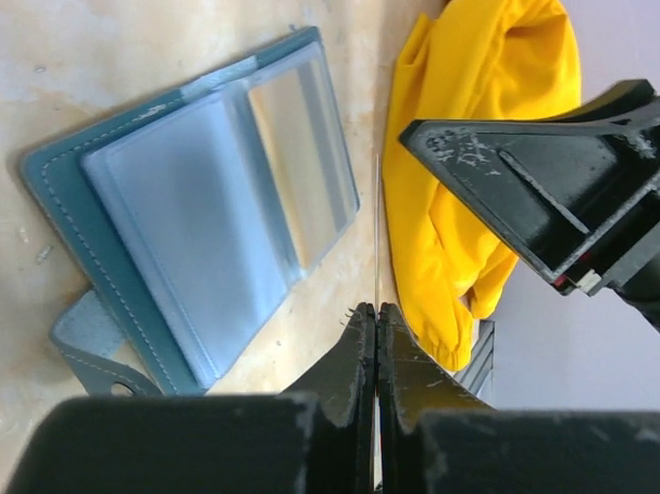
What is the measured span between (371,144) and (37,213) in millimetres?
206

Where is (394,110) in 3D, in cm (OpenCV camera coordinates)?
(4.4, -9.3, 31.7)

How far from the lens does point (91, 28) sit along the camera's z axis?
14.3cm

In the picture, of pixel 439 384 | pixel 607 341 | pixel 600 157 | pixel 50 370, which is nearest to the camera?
pixel 439 384

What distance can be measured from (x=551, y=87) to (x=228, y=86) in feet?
0.787

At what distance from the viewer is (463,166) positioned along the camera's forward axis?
7.39 inches

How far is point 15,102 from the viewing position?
128mm

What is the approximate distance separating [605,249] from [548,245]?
0.075 feet

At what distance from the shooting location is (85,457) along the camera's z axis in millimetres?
33

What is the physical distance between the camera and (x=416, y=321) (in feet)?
1.187

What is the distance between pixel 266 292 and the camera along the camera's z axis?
204mm

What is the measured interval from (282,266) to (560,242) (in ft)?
0.393

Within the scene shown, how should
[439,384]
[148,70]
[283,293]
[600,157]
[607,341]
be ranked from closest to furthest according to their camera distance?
1. [439,384]
2. [148,70]
3. [600,157]
4. [283,293]
5. [607,341]

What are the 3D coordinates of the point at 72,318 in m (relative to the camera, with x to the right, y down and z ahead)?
(-0.073, 0.021, 0.141)

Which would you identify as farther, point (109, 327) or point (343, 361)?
point (109, 327)

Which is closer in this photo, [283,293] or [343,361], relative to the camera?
[343,361]

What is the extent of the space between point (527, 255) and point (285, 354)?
12.5 cm

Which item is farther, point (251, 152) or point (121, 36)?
point (251, 152)

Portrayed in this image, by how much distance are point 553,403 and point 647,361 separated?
0.145 m

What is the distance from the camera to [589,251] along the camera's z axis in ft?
0.606

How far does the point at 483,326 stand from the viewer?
0.646 m

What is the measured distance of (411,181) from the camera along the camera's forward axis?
1.003 feet

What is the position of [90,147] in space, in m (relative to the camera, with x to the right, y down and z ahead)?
(-0.067, -0.028, 0.139)
